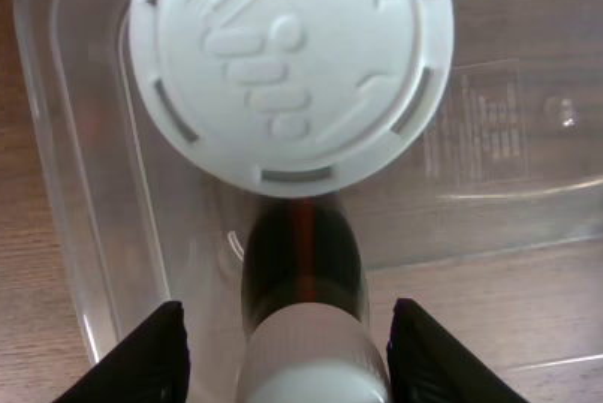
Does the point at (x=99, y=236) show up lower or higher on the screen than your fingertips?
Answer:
higher
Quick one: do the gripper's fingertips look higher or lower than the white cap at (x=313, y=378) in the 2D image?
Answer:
higher
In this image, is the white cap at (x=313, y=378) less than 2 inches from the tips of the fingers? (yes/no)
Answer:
yes
